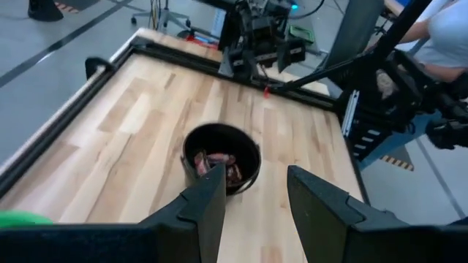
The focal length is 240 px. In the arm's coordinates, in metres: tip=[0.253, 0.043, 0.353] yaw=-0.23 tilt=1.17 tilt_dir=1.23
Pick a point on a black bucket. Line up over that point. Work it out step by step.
Black bucket: at (191, 147)
Spot straight below the gripper: below the picture
Gap right in the picture: about -0.033 m
Gap up in the picture: about 0.249 m
Picture right, in the arm's axes = (cos(yaw), sin(yaw)) = (cos(-0.23), sin(-0.23)) = (0.974, -0.228)
Picture up, in the arm's axes = (-sin(yaw), cos(yaw)) = (0.228, 0.974)
Move = gap right * picture right + gap up * picture up = -0.033 * (0.974, -0.228) + 0.249 * (0.228, 0.974) = (0.025, 0.250) m
New position = tip + move = (0.253, 0.043) + (0.025, 0.250) = (0.278, 0.293) m
Length of the move = sqrt(0.025^2 + 0.250^2) = 0.251 m
Lined up already (within 0.02 m)? 0.251 >= 0.02, so no
